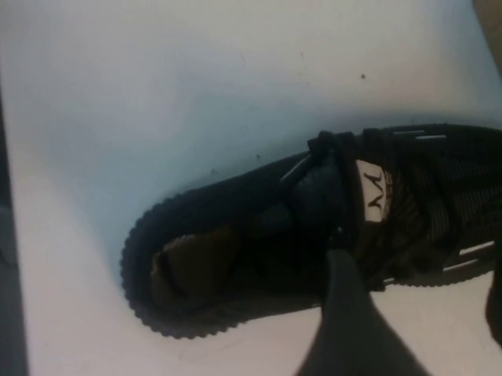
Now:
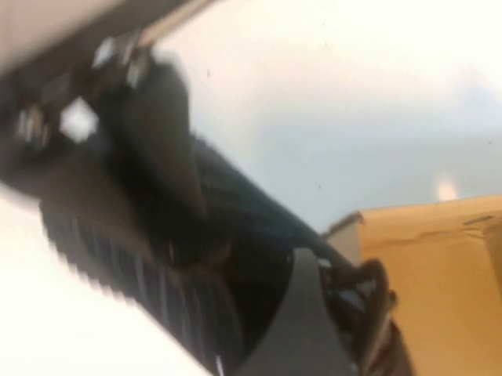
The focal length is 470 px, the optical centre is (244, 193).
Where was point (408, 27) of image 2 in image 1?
out of view
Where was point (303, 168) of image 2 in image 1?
out of view
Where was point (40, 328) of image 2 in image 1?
[142, 105]
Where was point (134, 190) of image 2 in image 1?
moved
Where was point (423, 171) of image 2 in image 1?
out of view
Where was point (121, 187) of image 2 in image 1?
moved
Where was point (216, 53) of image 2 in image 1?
out of view
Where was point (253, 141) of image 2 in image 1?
out of view
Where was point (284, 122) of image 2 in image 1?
out of view
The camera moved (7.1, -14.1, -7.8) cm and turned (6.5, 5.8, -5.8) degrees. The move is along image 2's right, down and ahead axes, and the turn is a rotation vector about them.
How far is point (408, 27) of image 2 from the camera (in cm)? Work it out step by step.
Same point in image 1: out of view, so can't triangulate
Depth ~ 58.9 cm
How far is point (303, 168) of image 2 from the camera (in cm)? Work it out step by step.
Same point in image 1: out of view, so can't triangulate
Depth ~ 49.1 cm
